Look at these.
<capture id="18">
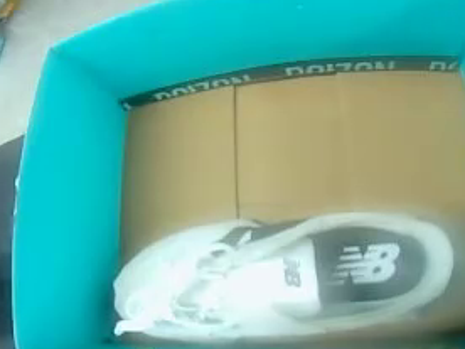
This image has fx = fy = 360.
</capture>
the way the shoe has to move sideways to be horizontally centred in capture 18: left.
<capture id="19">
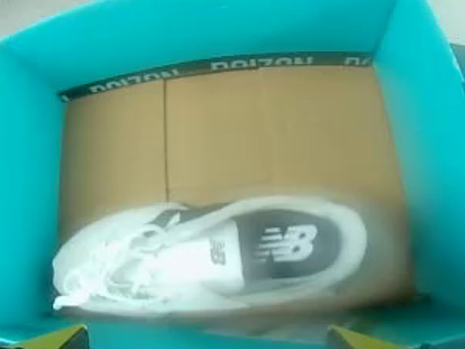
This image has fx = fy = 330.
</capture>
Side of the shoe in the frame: left.
